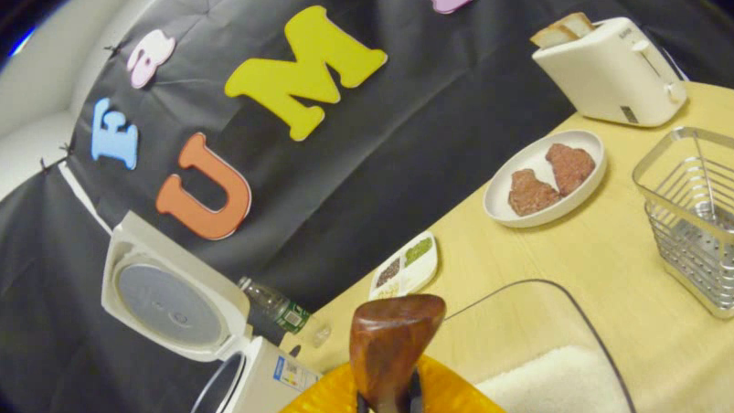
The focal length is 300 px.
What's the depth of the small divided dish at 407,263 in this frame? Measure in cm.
52.4

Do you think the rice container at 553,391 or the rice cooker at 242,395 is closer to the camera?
rice container

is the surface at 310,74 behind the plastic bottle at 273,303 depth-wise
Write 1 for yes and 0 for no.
1

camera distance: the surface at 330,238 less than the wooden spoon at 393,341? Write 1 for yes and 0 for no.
0

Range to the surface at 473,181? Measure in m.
0.747

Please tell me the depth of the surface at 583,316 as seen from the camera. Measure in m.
0.184

